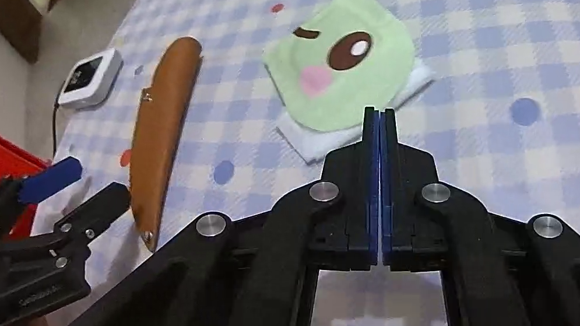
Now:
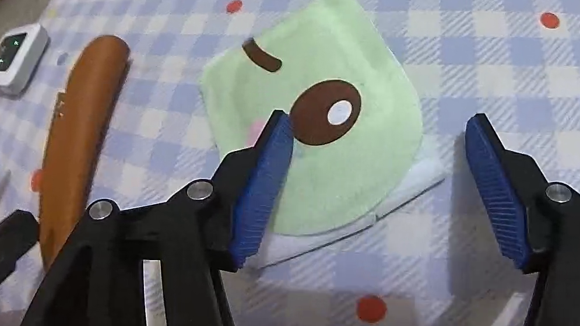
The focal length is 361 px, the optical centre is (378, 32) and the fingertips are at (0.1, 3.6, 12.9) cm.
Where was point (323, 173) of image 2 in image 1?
[352, 87]
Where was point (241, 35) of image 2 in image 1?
[286, 24]
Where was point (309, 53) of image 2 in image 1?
[337, 23]
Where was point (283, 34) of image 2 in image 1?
[319, 18]
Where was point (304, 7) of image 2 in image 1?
out of view
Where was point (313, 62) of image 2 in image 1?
[340, 27]
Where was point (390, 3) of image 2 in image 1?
out of view
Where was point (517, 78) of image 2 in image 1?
[474, 17]
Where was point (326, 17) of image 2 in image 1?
[345, 2]
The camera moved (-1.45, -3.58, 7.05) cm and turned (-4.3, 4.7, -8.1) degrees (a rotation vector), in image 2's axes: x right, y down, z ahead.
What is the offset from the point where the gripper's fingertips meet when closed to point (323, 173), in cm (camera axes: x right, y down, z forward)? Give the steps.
Same point in image 1: (352, 87)
Lens distortion: small
Corrected for the turn = (352, 87) rotated by (4.3, -4.7, 8.1) degrees = (317, 54)
Shift in y = 54 − 173 = -119 px
Pixels from centre = 54 − 32 = 22 px
Depth = (focal length × move down − pixels from centre × move ahead) ÷ shift = (361 × (-3.58) − 22 × 7.05) ÷ (-119) = (-1292.38 − 155.1) ÷ (-119) = -1447.48 ÷ (-119) = 12.2 cm
Right of the camera ≈ -2.0 cm
Down from the camera ≈ 5.0 cm
From the fingertips = (right, down, depth) − fingertips = (-2.0, 5.0, 12.2) − (0.1, 3.6, 12.9) = (-2.1, 1.4, -0.7) cm
Between the fingers? maybe
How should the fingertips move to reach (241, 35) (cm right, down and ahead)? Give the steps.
Same point in image 1: (286, 24)
Lens distortion: small
Corrected for the turn = (286, 24) rotated by (4.3, -4.7, 8.1) degrees = (257, -19)
Shift in y = -19 − 35 = -54 px
Pixels from centre = -19 − 32 = -51 px
Depth = (focal length × move down − pixels from centre × move ahead) ÷ shift = (361 × (-3.58) − (-51) × 7.05) ÷ (-54) = (-1292.38 − (-359.55)) ÷ (-54) = -932.83 ÷ (-54) = 17.3 cm
Right of the camera ≈ -6.9 cm
Down from the camera ≈ 0.2 cm
From the fingertips = (right, down, depth) − fingertips = (-6.9, 0.2, 17.3) − (0.1, 3.6, 12.9) = (-7.0, -3.4, 4.4) cm
Between the fingers? no
